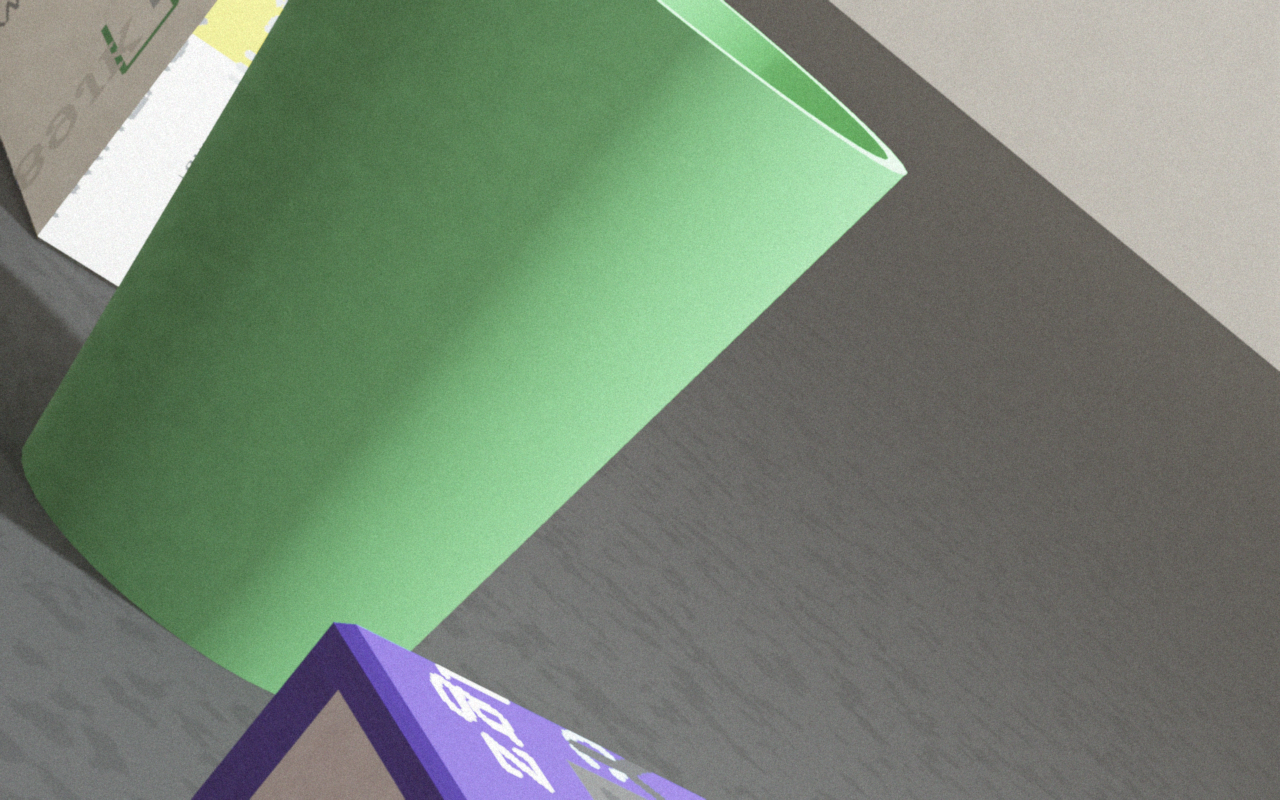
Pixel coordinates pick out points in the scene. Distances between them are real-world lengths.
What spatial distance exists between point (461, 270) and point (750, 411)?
46.4 cm

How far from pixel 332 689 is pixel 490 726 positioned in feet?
0.03

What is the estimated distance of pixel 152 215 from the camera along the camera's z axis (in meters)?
0.53

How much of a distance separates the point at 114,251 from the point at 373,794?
35.3 centimetres

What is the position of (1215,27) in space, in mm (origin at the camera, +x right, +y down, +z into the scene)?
(534, -346, 3101)

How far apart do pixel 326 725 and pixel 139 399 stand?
0.23m

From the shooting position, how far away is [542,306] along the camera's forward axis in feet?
1.32

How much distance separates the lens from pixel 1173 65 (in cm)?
311.1

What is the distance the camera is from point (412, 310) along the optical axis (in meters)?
0.40

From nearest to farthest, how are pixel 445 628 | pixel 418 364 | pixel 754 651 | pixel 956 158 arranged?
1. pixel 418 364
2. pixel 445 628
3. pixel 754 651
4. pixel 956 158

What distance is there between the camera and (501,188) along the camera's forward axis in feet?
1.30

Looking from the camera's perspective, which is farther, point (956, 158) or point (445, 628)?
point (956, 158)

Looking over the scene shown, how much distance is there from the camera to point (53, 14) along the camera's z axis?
57.6 centimetres

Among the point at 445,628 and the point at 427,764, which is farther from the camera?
the point at 445,628

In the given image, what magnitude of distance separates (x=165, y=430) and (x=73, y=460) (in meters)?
0.02

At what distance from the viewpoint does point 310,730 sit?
19.7cm

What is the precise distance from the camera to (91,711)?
377 mm

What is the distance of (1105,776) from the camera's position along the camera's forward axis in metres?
0.77

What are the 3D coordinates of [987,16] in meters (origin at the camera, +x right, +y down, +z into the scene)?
(0.327, -0.361, 3.147)

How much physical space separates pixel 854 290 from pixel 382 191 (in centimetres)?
86.5

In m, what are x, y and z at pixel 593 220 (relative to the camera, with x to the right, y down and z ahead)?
(-0.006, -0.021, 0.398)

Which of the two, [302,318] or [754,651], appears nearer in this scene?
[302,318]

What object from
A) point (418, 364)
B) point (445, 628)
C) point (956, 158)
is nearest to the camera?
point (418, 364)
